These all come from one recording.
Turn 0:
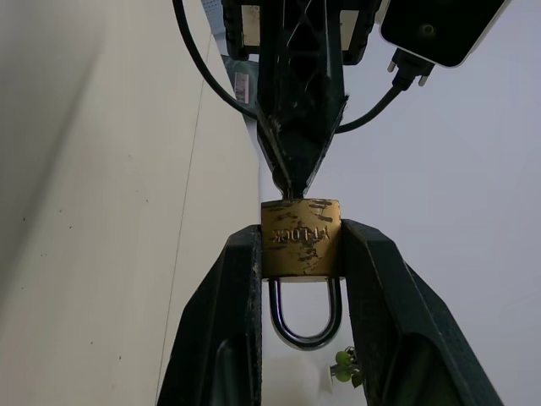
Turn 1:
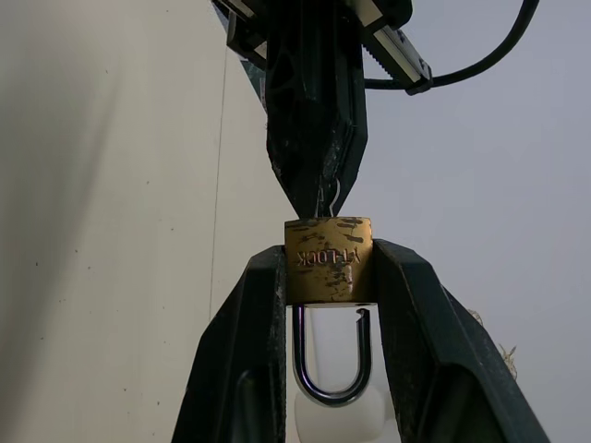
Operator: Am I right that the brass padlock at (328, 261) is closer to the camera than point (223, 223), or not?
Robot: Yes.
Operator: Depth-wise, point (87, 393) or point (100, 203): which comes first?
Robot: point (87, 393)
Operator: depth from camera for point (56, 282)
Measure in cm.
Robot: 20.0
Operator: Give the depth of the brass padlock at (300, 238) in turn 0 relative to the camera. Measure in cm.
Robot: 9.3
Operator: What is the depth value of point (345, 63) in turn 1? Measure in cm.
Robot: 11.5
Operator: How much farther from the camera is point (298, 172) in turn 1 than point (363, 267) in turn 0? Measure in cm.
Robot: 2.8
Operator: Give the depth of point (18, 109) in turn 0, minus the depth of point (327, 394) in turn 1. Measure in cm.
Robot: 8.9
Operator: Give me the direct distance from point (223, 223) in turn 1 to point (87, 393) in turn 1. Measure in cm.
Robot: 23.4
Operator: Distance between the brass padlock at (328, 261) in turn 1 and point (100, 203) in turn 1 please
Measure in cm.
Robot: 21.1
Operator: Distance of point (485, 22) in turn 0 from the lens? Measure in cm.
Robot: 12.5
